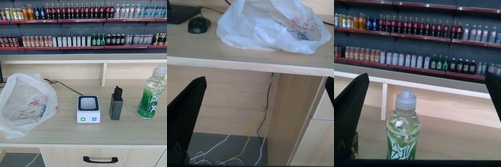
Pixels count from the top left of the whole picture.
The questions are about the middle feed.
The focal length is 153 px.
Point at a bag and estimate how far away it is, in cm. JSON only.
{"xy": [270, 23], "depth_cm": 28.0}
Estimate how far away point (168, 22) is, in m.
0.451
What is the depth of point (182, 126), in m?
0.086
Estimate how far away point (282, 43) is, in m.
0.286
